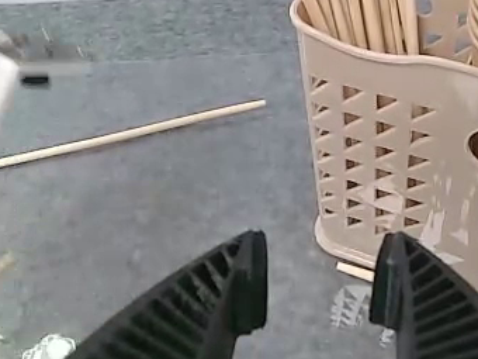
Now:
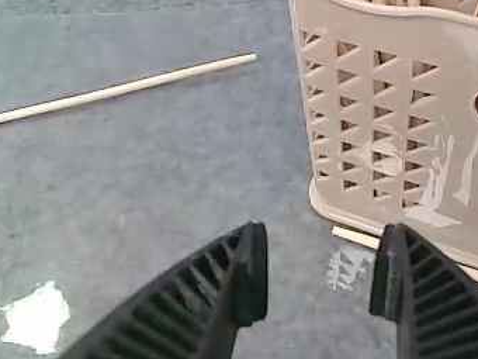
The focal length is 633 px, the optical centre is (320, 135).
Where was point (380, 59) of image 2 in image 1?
[382, 103]
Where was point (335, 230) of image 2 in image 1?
[339, 265]
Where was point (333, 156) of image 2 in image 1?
[339, 194]
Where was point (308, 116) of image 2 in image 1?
[315, 156]
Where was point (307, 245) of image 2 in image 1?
[312, 280]
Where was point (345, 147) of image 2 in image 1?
[349, 185]
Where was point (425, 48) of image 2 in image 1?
[422, 92]
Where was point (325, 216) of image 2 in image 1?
[330, 252]
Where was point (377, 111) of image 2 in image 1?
[379, 151]
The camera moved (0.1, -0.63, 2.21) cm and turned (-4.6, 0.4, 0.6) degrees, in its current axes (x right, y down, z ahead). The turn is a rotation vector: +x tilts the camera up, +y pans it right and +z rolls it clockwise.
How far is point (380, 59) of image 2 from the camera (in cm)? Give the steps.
In image 1: (382, 103)
Lens distortion: small
Corrected for the turn = (382, 103) rotated by (4.6, -0.4, -0.6) degrees = (377, 51)
Shift in y = 51 - 59 = -8 px, too small to triangulate
Depth by eye ≈ 24.4 cm
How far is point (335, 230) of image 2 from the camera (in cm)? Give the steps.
In image 1: (339, 265)
Lens distortion: small
Corrected for the turn = (339, 265) rotated by (4.6, -0.4, -0.6) degrees = (335, 213)
Shift in y = 213 - 230 = -17 px
Pixels from centre = 213 - 135 = 78 px
Depth = (focal length × move down - pixels from centre × move ahead) / shift = (633 × (-0.63) - 78 × 2.21) / (-17) = (-398.79 - 172.38) / (-17) = -571.17 / (-17) = 33.6 cm
